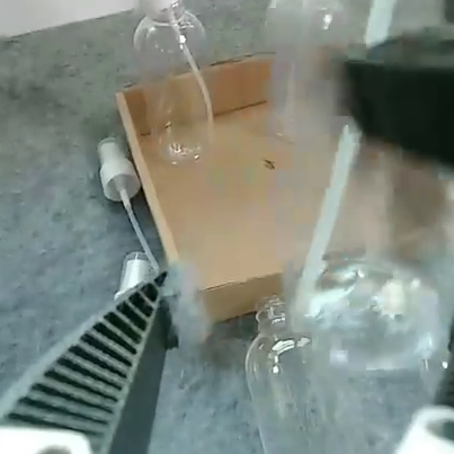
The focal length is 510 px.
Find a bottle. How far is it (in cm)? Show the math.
Position in the image: (290, 420)
Edge pixels: (252, 397), (311, 384)
Size in the image = sqrt((311 - 252)^2 + (397 - 384)^2) = 60 px
Actual size ≈ 3.0 cm
Depth = focal length * actual size / size in the image = 510 * 3.0 / 60 = 25.5 cm
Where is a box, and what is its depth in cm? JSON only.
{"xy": [217, 206], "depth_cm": 31.1}
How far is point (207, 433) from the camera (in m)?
0.237
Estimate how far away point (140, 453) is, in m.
0.096
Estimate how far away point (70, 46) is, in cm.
41.6
